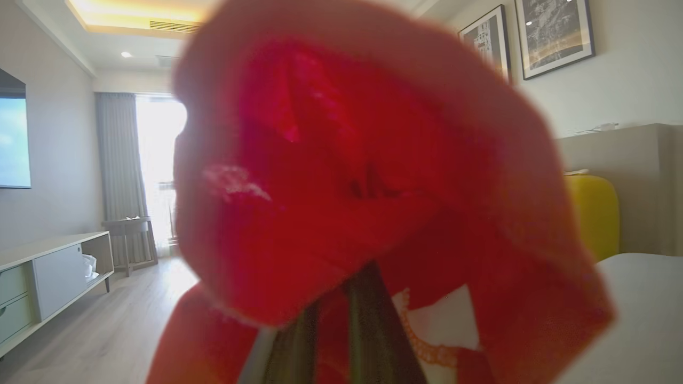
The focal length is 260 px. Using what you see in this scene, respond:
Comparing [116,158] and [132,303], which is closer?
[132,303]

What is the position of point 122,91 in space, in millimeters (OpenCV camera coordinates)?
(-2472, -1069, 2914)

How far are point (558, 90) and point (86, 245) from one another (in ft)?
11.075

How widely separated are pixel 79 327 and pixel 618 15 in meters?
3.467

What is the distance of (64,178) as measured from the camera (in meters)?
2.070

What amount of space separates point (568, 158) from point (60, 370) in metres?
2.590

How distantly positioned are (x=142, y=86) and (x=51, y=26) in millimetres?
984

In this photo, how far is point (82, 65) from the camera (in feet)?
8.367

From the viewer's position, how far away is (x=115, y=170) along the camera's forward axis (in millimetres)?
2784

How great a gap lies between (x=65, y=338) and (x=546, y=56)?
3.275 metres

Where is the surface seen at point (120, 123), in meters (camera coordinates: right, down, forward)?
(-2.426, -0.685, 2.848)

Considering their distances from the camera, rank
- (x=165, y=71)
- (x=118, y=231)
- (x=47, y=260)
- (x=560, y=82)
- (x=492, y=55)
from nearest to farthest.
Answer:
1. (x=47, y=260)
2. (x=560, y=82)
3. (x=492, y=55)
4. (x=118, y=231)
5. (x=165, y=71)

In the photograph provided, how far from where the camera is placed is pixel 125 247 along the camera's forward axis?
249.0 cm

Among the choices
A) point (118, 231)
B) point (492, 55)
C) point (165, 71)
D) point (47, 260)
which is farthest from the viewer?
point (165, 71)

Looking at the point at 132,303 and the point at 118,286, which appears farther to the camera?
the point at 118,286

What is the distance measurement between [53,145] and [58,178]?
0.261 meters

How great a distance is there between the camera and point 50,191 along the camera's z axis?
1859 millimetres

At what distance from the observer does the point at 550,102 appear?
163.7cm

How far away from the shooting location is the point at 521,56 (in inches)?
69.89

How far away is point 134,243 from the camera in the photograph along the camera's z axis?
2.584m

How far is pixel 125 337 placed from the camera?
1322 millimetres

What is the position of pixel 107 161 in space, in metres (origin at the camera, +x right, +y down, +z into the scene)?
(-2.500, -0.256, 2.762)

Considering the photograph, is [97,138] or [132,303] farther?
[97,138]
